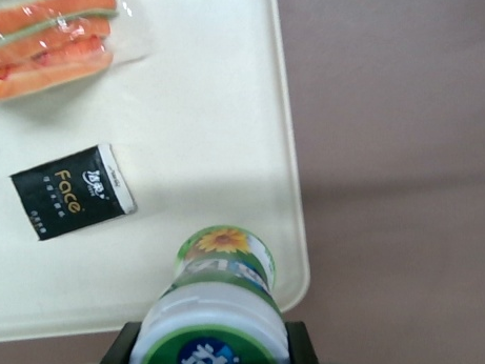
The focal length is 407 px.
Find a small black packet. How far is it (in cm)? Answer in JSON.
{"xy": [71, 203], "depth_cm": 29.5}
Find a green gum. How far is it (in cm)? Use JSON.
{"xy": [213, 360], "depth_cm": 12.6}
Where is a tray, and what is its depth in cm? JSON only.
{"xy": [208, 62], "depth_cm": 29.4}
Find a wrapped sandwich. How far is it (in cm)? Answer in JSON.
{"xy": [30, 34], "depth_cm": 22.4}
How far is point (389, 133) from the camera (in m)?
0.30
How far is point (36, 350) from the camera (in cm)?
36.2
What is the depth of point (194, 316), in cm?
12.4
